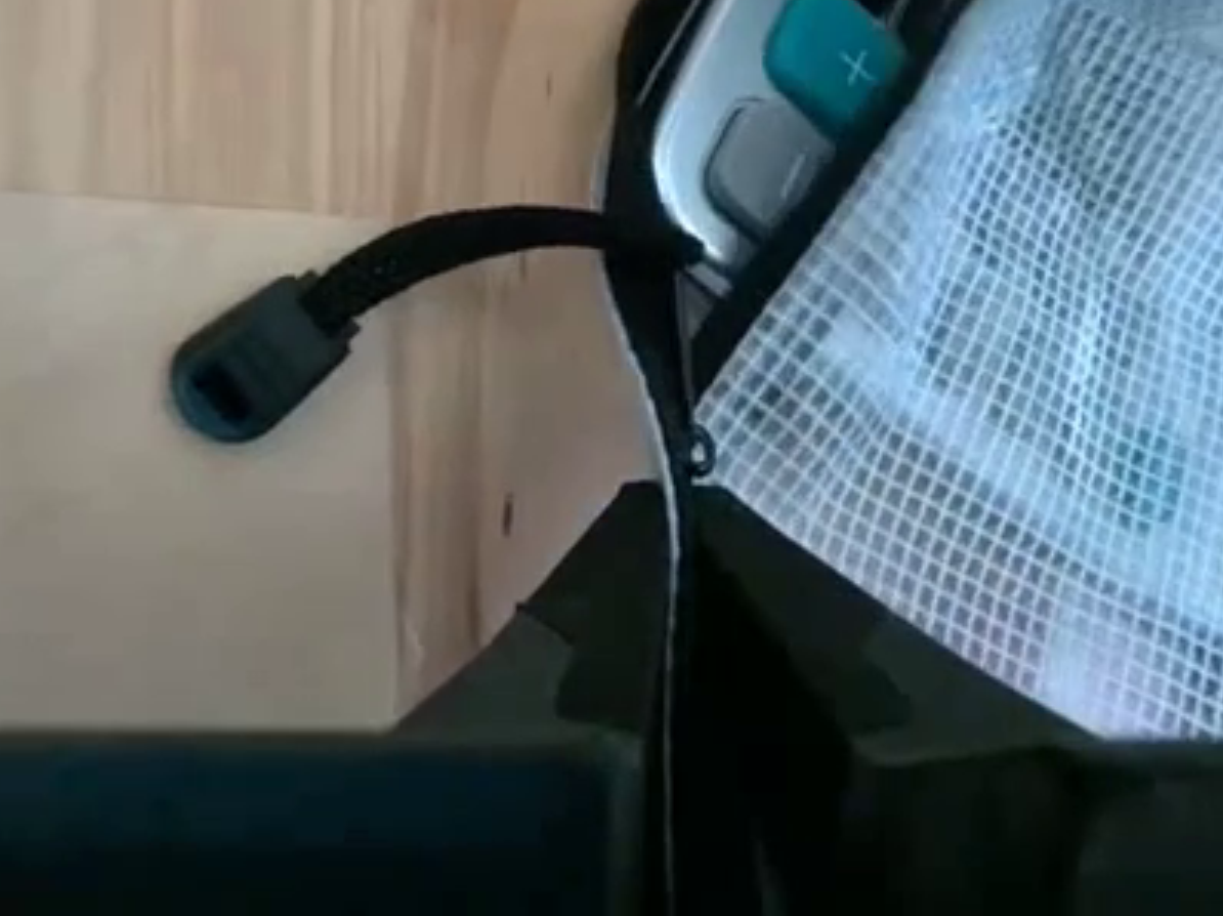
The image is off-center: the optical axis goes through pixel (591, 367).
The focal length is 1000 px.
<question>Please provide the camera-relative position of the teal key as an (x, y, z) triple in centimeters, using the convention x right, y up, z backward.</question>
<answer>(3.2, 4.1, -13.1)</answer>
